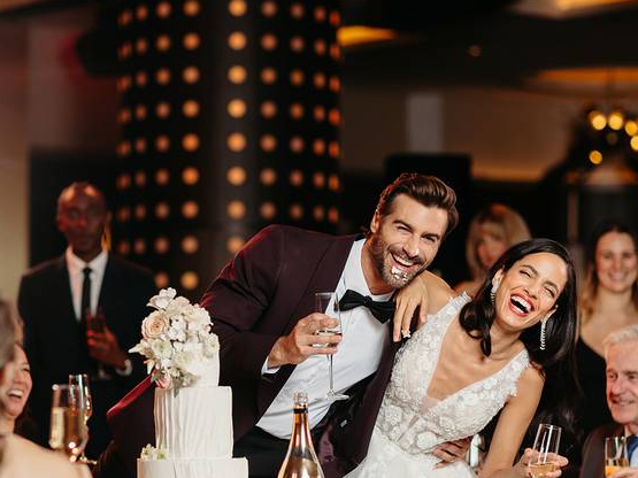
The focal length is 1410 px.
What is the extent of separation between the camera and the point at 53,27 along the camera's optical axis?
39.8 feet

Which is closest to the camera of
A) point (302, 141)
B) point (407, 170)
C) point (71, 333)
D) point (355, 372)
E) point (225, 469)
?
point (225, 469)

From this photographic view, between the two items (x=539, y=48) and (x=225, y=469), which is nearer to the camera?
(x=225, y=469)

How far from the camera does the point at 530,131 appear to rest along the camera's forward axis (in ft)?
52.7

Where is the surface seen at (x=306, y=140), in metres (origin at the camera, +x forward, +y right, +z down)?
(8.23, -0.07, -0.57)

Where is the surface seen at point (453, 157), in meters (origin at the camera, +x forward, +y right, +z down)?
(12.42, 1.17, -0.71)

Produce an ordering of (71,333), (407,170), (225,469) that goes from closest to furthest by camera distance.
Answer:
(225,469) → (71,333) → (407,170)

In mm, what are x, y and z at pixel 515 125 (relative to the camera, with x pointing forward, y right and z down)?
(15980, 2204, -1268)

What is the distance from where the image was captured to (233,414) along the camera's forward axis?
3.80m

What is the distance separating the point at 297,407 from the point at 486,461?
4.22 feet

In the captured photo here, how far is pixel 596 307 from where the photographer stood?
20.7 feet

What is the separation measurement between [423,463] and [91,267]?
2906 mm

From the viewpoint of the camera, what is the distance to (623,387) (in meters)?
4.35

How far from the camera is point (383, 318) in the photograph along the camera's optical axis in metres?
3.88

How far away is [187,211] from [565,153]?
8707 millimetres

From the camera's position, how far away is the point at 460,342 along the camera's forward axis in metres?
4.02

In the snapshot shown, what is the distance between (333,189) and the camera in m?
8.41

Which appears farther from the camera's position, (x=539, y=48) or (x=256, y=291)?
(x=539, y=48)

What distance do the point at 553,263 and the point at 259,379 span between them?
87cm

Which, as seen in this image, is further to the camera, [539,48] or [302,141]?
[539,48]

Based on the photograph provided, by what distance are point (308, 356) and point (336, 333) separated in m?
0.19

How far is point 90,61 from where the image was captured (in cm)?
1058

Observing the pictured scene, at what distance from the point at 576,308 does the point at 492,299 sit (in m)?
0.23
